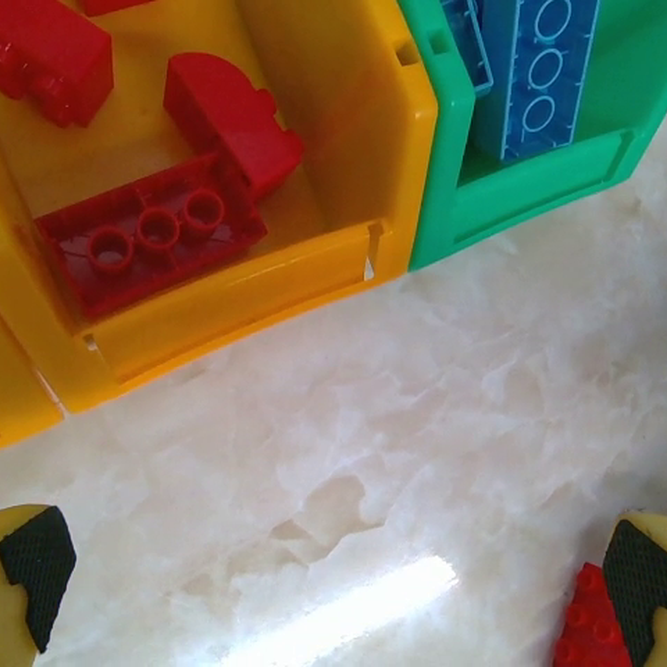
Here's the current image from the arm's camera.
Operator: With a tolerance of 1 inch, is the gripper pointed at the orange container at <341, 84>? Reply YES or NO.
Robot: NO
Operator: Is the green container at <549, 188> right of the gripper or left of it?
Robot: right
Operator: How far forward until the jaws are level with the green container at <549, 188>? Report lengths in inches.
Robot: 5.9 inches
Operator: Distance of the orange container at <341, 84> from the lens? Report lengths in inches.
Robot: 6.7 inches
